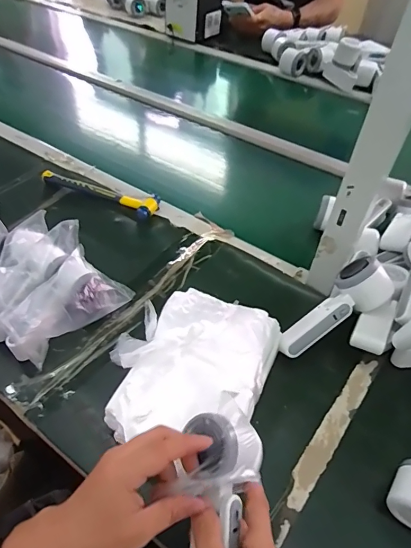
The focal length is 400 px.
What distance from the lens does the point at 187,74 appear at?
1483 millimetres

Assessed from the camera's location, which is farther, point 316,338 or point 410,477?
point 316,338

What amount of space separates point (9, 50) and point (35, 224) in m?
1.00

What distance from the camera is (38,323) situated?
0.49m

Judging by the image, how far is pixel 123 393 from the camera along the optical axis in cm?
44.4

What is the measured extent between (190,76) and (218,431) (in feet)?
4.64

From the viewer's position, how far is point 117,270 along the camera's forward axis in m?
0.65

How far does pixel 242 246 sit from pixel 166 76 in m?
1.06

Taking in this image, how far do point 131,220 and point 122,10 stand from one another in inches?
45.31

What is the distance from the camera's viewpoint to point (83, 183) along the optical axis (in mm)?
781

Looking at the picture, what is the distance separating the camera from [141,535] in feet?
0.93

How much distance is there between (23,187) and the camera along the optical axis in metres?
0.80

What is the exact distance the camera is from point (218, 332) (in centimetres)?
51.0

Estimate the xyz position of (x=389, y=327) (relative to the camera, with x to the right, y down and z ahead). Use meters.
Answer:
(0.232, 0.071, 0.525)

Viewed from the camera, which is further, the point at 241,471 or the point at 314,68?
the point at 314,68

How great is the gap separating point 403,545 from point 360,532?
0.131 ft

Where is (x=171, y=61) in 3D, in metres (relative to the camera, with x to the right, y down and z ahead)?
(-0.120, -0.700, 1.438)

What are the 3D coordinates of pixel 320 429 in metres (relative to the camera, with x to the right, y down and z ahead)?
(0.139, 0.190, 0.480)

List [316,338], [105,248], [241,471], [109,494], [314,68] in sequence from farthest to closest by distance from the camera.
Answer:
[314,68] → [105,248] → [316,338] → [241,471] → [109,494]

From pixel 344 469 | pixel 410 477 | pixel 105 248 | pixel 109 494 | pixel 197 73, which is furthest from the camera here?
pixel 197 73

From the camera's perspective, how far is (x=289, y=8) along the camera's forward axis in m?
1.38

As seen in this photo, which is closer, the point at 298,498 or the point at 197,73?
the point at 298,498

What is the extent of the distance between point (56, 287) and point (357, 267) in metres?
0.40
